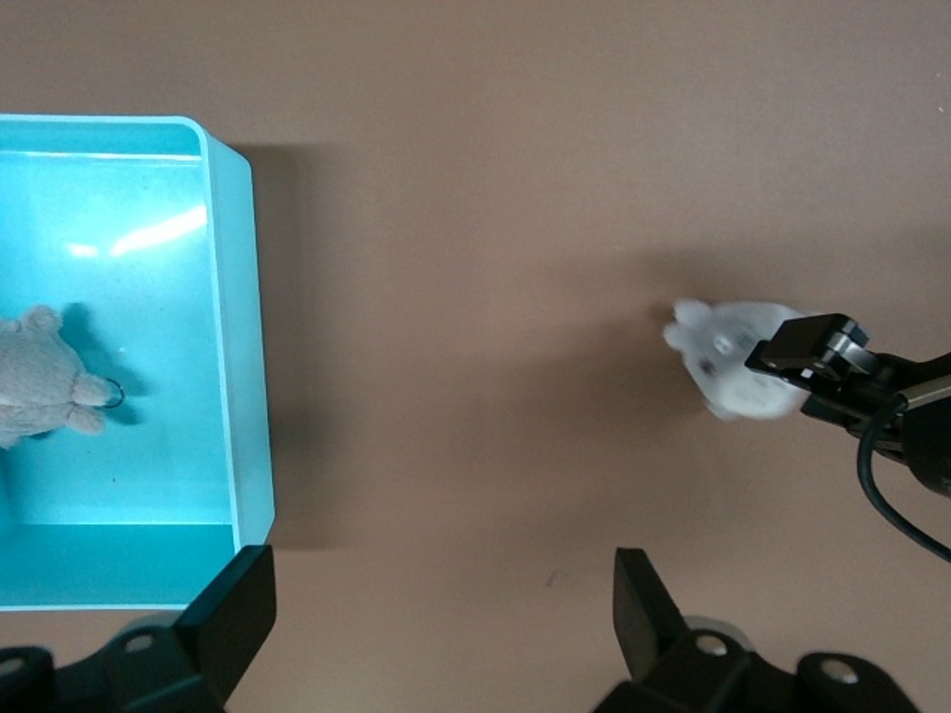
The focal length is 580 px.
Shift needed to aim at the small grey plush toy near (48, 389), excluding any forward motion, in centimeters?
It needs 29.8 centimeters to the left and 2.2 centimeters up.
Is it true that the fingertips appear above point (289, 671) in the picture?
Yes.
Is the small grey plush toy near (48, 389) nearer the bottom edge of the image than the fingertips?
No.
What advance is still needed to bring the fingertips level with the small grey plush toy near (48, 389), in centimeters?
It's 24.4 centimeters.
